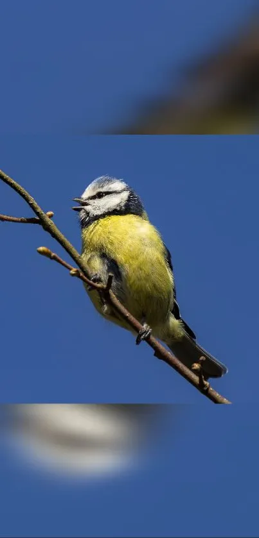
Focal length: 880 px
Input: Give your best guess for how wide the blue tit near 135,268 is.
Output: 1.8 inches
Input: What size is the blue tit near 135,268 along its longest edge?
Output: 4.4 inches
Input: please estimate depth for the blue tit near 135,268
Output: 16.5 inches
